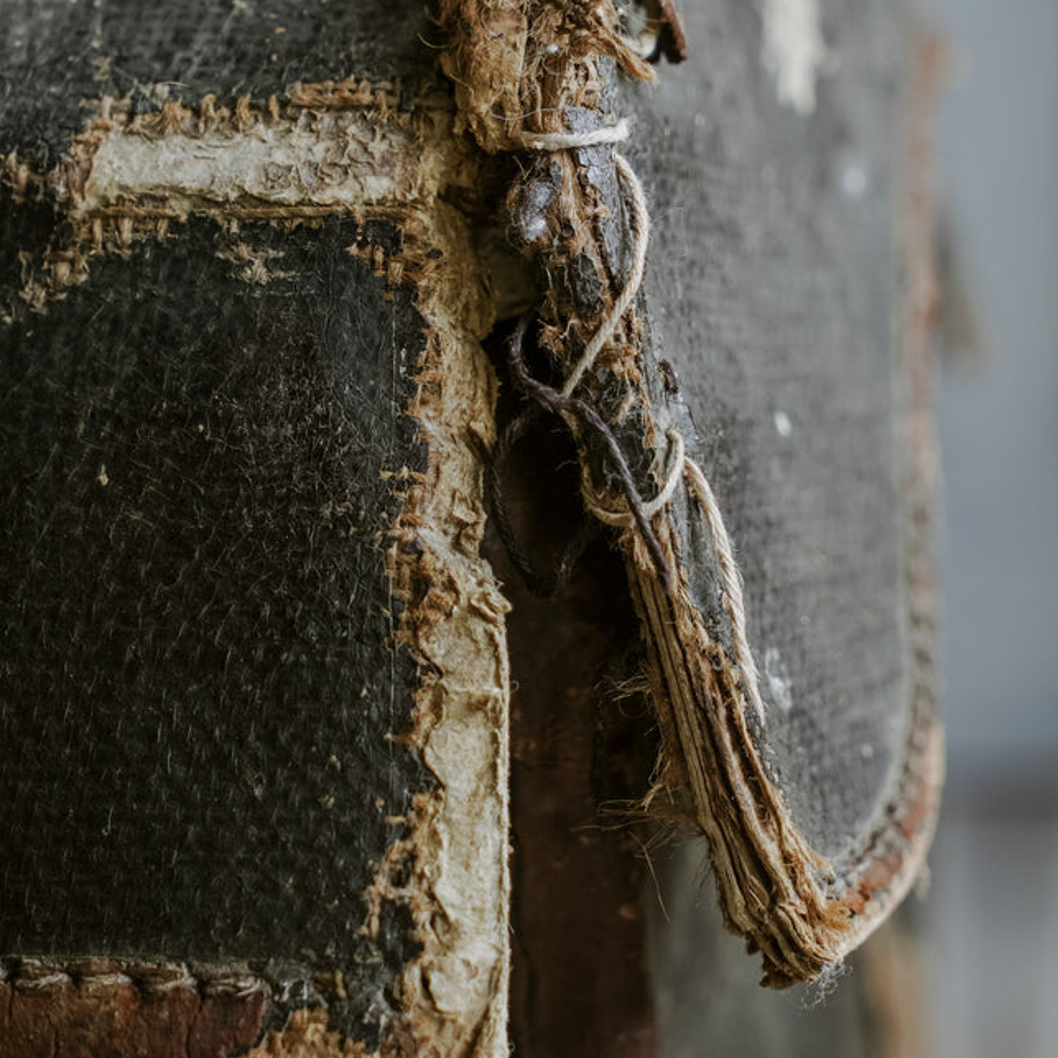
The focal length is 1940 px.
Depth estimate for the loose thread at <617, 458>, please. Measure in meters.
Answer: 0.170 m
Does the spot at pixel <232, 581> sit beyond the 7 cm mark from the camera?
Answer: yes
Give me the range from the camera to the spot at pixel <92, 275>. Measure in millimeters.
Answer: 176 mm
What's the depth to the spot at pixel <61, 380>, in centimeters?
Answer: 17.6 cm
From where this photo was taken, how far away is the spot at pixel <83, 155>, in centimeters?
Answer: 17.6 cm
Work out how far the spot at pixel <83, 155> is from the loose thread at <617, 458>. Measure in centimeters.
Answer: 5.6 cm
